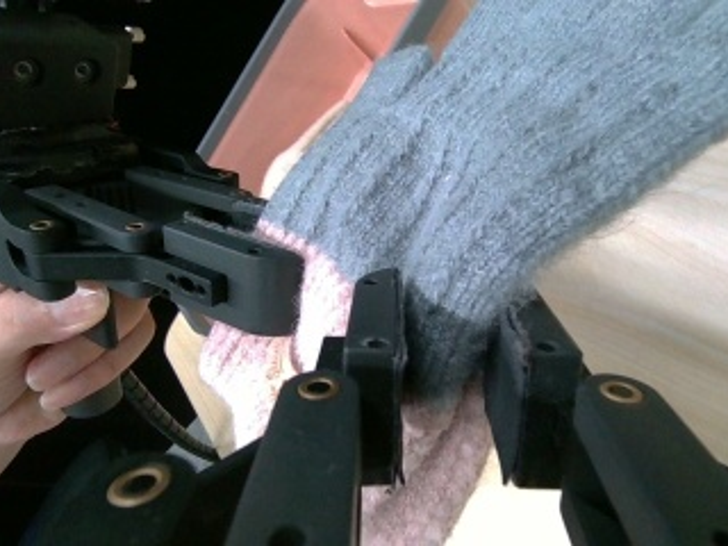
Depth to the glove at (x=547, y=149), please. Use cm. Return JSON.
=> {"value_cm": 8.5}
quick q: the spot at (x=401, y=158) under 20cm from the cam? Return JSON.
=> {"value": true}
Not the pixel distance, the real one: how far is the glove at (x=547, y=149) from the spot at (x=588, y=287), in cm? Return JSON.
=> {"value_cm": 17.0}
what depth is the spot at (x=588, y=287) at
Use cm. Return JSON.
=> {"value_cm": 23.4}
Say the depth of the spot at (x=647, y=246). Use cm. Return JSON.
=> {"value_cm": 22.2}
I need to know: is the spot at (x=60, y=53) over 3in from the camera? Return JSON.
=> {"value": true}
